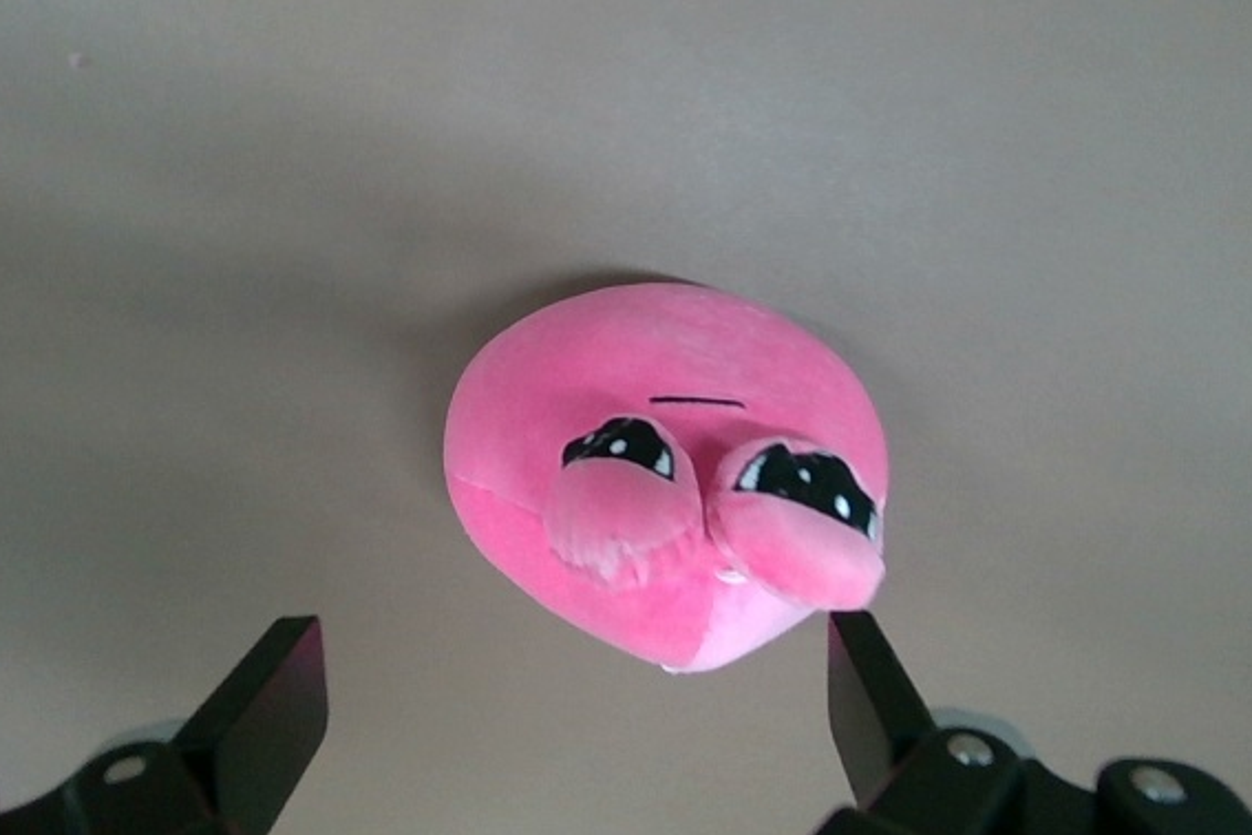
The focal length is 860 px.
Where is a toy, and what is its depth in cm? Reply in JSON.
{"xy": [665, 462], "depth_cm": 25.0}
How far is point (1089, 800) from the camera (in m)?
0.100
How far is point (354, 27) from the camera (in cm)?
37.9
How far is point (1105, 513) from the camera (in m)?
0.440
